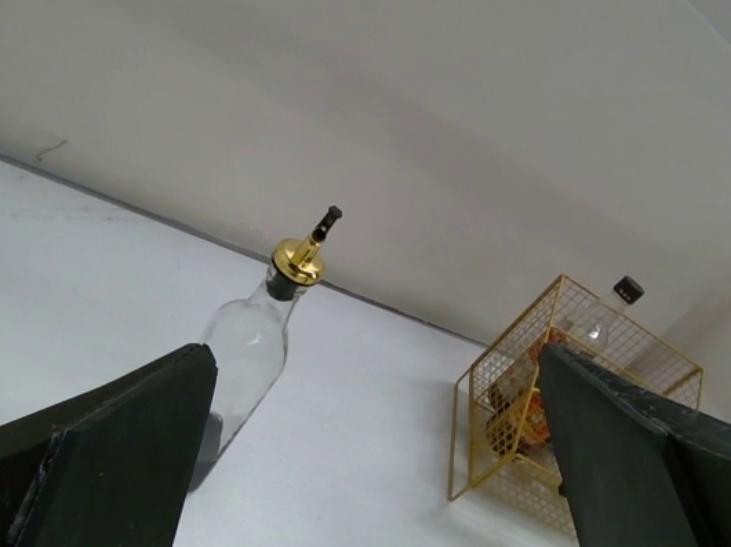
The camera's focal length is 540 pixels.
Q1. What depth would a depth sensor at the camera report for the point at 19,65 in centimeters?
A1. 60.8cm.

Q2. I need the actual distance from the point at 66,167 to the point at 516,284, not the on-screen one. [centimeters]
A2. 66.3cm.

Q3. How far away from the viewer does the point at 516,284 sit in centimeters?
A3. 88.1cm.

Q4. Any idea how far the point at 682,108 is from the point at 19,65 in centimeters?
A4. 80.6cm.

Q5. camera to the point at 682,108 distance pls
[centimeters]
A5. 71.0cm.

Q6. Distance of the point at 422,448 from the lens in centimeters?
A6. 66.2cm.

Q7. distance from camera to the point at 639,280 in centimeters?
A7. 90.6cm.

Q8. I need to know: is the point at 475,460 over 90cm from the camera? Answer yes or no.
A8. No.

